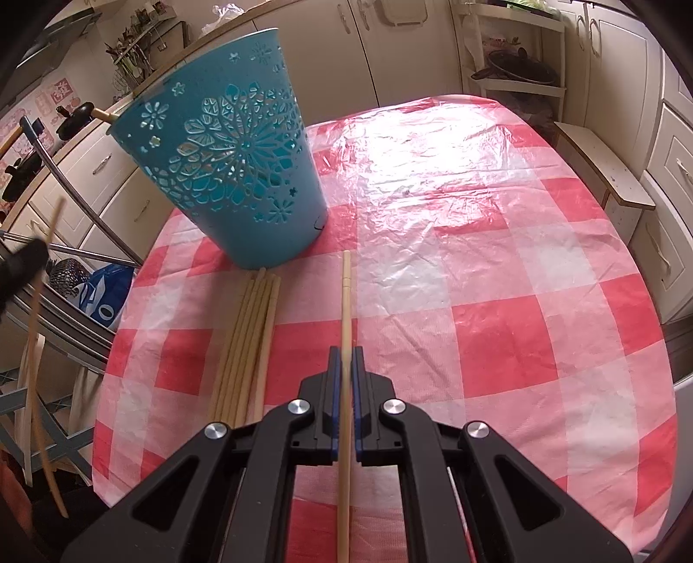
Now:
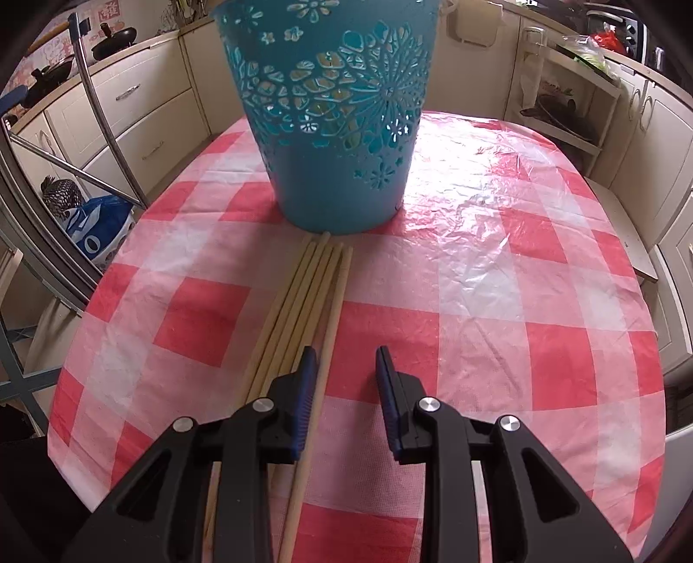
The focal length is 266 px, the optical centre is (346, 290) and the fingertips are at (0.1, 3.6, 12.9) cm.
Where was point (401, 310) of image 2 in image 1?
[322, 323]
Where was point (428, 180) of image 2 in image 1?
[352, 187]
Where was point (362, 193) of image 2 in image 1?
[271, 230]
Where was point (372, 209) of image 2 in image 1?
[287, 239]
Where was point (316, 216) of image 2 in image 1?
[250, 258]
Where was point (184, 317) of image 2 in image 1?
[171, 362]
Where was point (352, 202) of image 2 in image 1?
[268, 240]
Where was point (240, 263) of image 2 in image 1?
[204, 310]
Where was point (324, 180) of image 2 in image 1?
[236, 231]
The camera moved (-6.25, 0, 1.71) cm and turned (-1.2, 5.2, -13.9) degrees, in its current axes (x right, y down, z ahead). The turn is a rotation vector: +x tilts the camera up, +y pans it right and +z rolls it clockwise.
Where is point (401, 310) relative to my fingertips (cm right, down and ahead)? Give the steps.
In image 1: (322, 323)
Lens distortion: small
Corrected for the turn = (322, 323) rotated by (1.2, -5.2, 13.9) degrees = (291, 308)
Parallax in x = 291 − 401 = -110 px
Pixels from centre = 291 − 346 = -55 px
Depth = (focal length × move right − pixels from centre × move ahead) ÷ parallax = (266 × (-6.25) − (-55) × 1.71) ÷ (-110) = (-1662.5 − (-94.05)) ÷ (-110) = -1568.45 ÷ (-110) = 14.3 cm
Right of the camera = (x − centre x) × depth ÷ focal length = (401 − 346) × 14.3 ÷ 266 = 3.0 cm
Down from the camera = (y − centre y) × depth ÷ focal length = (310 − 290) × 14.3 ÷ 266 = 1.1 cm
Offset = (right, down, depth) − fingertips = (3.0, 1.1, 14.3) − (0.1, 3.6, 12.9) = (2.9, -2.5, 1.4) cm
Between the fingers? no
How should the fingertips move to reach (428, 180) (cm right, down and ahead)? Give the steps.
In image 1: (352, 187)
Lens distortion: too large to triangulate
Depth by eye ≈ 20.6 cm
Right of the camera ≈ 7.0 cm
Down from the camera ≈ -9.4 cm
Offset = (right, down, depth) − fingertips = (7.0, -9.4, 20.6) − (0.1, 3.6, 12.9) = (6.9, -13.0, 7.7) cm
Between the fingers? no
